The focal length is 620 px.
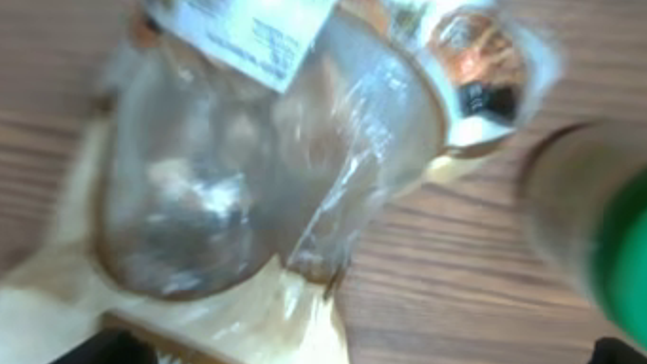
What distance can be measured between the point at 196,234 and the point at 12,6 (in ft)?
0.361

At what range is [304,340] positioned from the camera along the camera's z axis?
23.7 centimetres

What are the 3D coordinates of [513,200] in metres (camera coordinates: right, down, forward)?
(0.085, 0.008, 0.270)

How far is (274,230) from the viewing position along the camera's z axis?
0.738 ft

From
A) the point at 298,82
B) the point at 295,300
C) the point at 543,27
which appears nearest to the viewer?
the point at 298,82

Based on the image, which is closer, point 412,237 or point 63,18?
point 63,18

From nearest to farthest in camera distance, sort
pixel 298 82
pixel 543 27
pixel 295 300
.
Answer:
pixel 298 82, pixel 295 300, pixel 543 27

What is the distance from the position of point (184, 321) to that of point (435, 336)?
0.383 ft

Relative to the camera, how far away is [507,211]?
10.69 inches

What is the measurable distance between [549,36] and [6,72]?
0.714 feet

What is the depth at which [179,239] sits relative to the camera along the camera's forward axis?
0.760ft

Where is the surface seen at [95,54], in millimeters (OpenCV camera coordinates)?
(-87, -50, 241)

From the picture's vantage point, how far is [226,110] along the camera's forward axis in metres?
0.217

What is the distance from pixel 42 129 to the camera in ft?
0.809

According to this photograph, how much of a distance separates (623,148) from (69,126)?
0.702 ft

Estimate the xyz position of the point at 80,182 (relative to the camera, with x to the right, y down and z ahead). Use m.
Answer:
(-0.094, 0.000, 0.247)

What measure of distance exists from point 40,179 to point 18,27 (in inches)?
2.33

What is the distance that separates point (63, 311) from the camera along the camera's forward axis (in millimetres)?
243

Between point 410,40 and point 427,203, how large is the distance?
0.085 meters

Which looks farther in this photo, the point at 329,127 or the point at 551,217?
the point at 551,217

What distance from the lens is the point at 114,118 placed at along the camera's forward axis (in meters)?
0.239

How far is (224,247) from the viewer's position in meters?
0.230

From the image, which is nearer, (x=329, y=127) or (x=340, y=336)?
(x=329, y=127)
